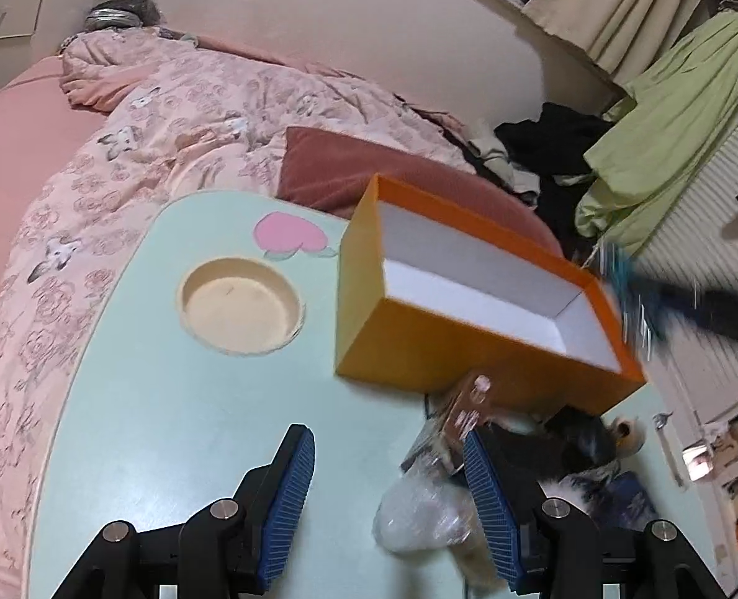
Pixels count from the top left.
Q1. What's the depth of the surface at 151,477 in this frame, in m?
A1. around 0.134 metres

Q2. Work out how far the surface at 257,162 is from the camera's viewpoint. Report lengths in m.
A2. around 0.466 metres

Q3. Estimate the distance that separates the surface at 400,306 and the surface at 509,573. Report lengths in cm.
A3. around 12.8 centimetres

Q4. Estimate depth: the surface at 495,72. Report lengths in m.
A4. around 1.144 metres

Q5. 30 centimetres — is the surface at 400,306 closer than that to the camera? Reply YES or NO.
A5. YES

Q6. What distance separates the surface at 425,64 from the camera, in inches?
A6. around 44.8 inches

